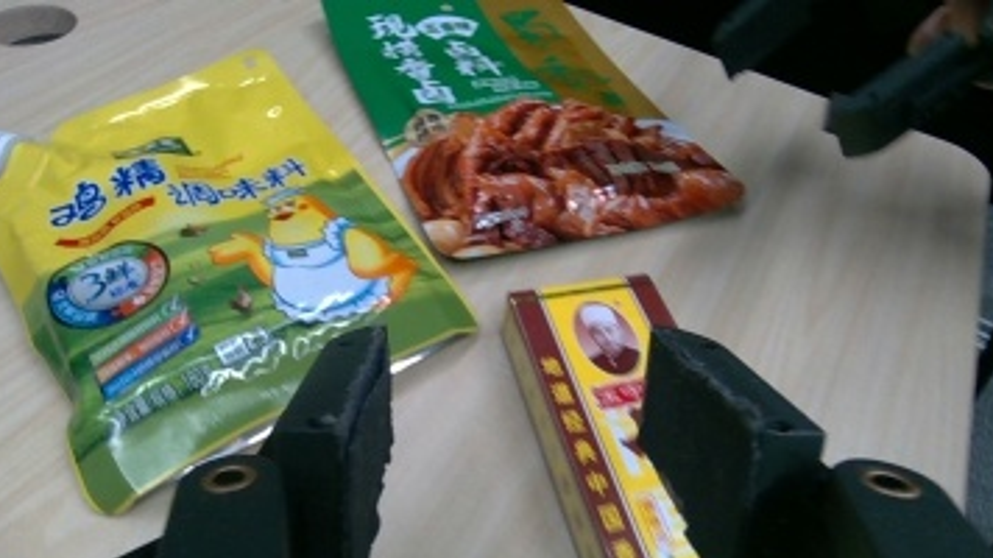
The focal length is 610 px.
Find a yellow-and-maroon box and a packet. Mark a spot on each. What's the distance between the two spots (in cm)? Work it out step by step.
Yellow-and-maroon box: at (578, 327), depth ≈ 21.8 cm
Packet: at (196, 238), depth ≈ 22.9 cm
Gap across the image ≈ 14.7 cm
Depth gap = 22.9 − 21.8 = 1.1 cm
Distance = √(gap across the image² + depth gap²) = √(14.7² + 1.1²) = 14.7 cm
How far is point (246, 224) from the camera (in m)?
0.242
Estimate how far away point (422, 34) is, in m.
0.366
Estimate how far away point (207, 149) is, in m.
0.284
